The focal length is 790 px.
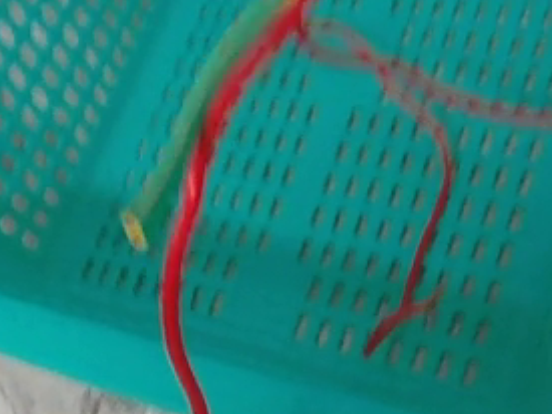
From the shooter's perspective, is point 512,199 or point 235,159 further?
point 235,159

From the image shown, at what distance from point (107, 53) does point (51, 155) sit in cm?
5.7

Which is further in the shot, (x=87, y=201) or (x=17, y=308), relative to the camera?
(x=87, y=201)

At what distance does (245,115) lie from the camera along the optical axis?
0.348 metres

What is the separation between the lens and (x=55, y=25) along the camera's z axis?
340 millimetres

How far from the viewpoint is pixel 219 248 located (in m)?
0.318

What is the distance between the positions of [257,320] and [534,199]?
111mm

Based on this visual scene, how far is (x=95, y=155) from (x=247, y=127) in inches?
2.88

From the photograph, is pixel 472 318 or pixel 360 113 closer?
pixel 472 318

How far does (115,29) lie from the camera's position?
369 millimetres

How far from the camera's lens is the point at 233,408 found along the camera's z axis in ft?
0.587

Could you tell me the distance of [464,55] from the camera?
1.093 feet

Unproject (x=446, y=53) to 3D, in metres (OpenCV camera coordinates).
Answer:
(0.069, -0.062, 0.336)

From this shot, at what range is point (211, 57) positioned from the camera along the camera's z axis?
14.34 inches

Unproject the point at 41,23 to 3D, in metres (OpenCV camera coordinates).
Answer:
(-0.100, -0.078, 0.333)

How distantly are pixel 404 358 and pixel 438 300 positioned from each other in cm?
2.5

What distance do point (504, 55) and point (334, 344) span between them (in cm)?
13.7

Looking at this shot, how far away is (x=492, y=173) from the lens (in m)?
0.304

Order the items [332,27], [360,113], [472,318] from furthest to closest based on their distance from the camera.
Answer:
1. [332,27]
2. [360,113]
3. [472,318]

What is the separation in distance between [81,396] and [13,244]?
0.071 meters

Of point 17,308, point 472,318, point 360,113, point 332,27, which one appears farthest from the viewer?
point 332,27

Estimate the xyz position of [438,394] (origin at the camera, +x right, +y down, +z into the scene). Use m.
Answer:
(0.056, 0.065, 0.270)

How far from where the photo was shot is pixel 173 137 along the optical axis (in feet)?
1.137
